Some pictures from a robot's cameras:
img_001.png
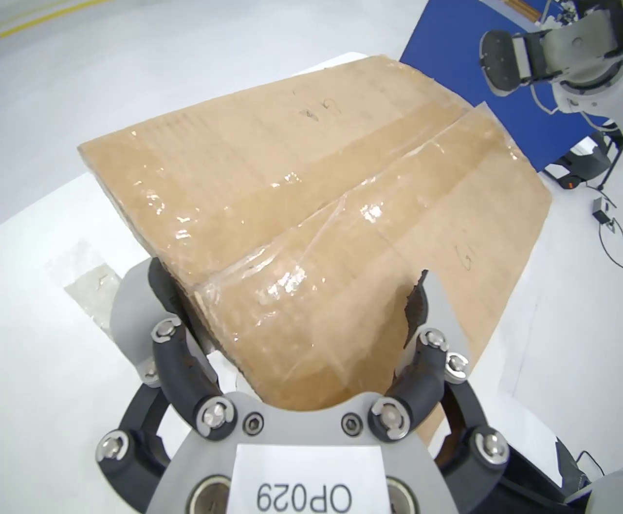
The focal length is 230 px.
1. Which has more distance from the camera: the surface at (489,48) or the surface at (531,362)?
surface at (531,362)
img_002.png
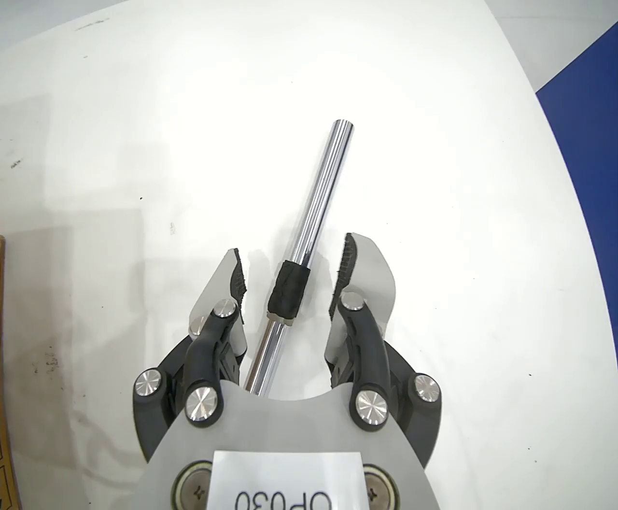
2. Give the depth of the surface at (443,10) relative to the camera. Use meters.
0.928
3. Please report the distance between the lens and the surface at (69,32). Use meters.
0.966
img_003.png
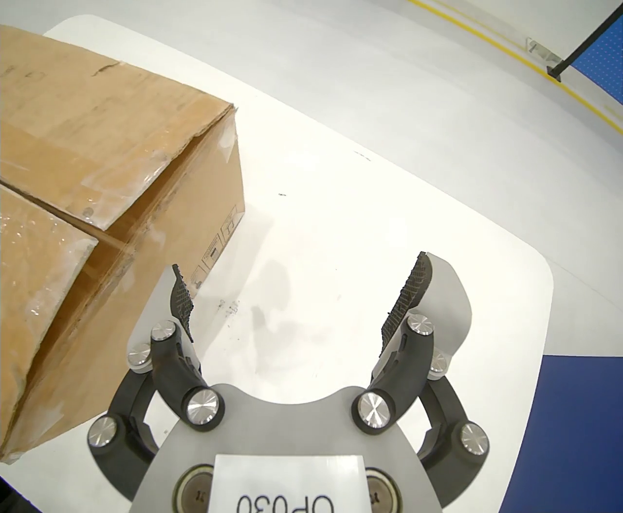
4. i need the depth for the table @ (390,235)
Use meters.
0.323
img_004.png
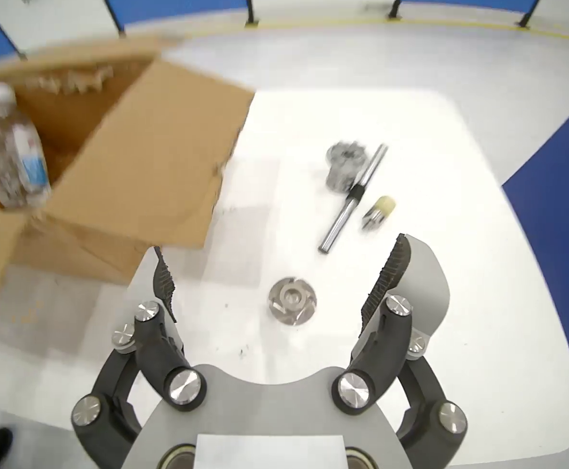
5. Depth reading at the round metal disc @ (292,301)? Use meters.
0.273
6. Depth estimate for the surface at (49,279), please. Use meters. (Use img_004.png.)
0.296
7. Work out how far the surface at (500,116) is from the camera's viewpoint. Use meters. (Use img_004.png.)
1.410
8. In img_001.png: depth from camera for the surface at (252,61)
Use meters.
1.548
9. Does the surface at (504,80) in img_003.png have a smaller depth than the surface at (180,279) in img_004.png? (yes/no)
No
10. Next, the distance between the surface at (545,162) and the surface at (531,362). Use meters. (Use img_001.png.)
0.965
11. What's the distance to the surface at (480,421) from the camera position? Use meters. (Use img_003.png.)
0.263
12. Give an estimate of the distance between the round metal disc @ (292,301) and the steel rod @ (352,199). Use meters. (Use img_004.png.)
0.161
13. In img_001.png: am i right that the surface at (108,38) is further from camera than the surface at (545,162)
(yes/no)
Yes
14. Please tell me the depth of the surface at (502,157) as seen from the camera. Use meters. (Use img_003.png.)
1.289
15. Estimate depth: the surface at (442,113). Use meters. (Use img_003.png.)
1.329
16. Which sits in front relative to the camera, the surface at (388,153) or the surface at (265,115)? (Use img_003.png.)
surface at (265,115)
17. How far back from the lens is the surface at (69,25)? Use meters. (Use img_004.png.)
2.151
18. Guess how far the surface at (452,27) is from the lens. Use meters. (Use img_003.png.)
1.653
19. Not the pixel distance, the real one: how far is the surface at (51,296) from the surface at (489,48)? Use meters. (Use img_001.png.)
1.110
